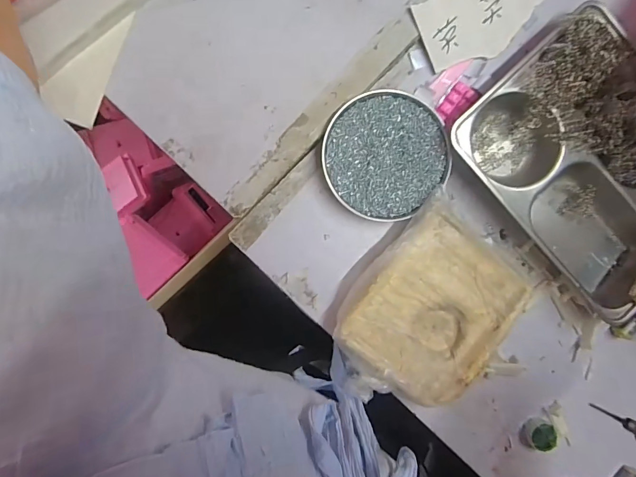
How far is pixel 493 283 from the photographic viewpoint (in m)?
0.413

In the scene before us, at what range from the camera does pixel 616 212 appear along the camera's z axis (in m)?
0.434

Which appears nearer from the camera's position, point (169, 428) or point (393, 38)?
point (169, 428)

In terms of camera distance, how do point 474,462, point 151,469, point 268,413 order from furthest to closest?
point 474,462 → point 268,413 → point 151,469

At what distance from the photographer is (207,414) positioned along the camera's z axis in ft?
0.751

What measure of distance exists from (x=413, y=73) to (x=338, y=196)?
16.5 cm

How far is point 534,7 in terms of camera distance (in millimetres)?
422

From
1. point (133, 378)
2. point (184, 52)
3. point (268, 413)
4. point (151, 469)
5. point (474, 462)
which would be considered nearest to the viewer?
point (151, 469)

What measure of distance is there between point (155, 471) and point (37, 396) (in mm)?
56

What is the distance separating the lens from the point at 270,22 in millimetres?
406

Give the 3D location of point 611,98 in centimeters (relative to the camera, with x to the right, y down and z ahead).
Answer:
(29.4, -14.1, 38.0)

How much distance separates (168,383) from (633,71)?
48.9cm

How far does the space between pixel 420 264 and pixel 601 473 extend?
1.160 feet

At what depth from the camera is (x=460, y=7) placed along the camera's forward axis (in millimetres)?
411

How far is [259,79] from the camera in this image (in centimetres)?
40.7

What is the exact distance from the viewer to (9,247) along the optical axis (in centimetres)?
16.2

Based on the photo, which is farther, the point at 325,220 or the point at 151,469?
the point at 325,220

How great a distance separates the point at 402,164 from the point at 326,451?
0.942 ft

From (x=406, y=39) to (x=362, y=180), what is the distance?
161 millimetres

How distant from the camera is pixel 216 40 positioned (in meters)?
0.401

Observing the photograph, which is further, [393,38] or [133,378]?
[393,38]

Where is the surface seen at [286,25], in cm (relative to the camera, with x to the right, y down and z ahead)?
(-3.4, -22.9, 40.8)

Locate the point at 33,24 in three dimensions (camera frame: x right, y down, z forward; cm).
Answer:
(-27.2, -20.4, 36.2)
